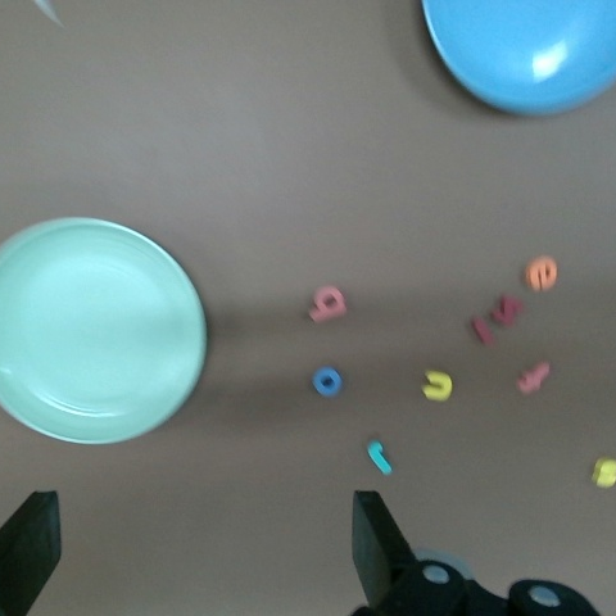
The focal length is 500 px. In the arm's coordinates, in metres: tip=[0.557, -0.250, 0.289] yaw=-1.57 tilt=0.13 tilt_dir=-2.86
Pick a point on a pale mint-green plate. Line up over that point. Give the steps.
Pale mint-green plate: pixel (87, 326)
Going straight down, the gripper lands at: (215, 313)
Gap right in the picture ≈ -0.114 m
Gap up in the picture ≈ -0.009 m
Picture right, in the arm's axes = (cos(yaw), sin(yaw)) = (cos(-1.57), sin(-1.57)) = (0.001, -1.000)
Picture up, in the arm's axes = (-sin(yaw), cos(yaw)) = (1.000, 0.001)
Move = gap right · picture right + gap up · picture up = -0.114 · (0.001, -1.000) + (-0.009) · (1.000, 0.001) = (-0.009, 0.114) m
Goal = tip + move = (0.557, -0.250) + (-0.009, 0.114) = (0.548, -0.136) m
Distance to move = √((-0.009)² + 0.114²) = 0.114 m
Lined up before the move (within 0.02 m)? 0.114 ≥ 0.02, so no
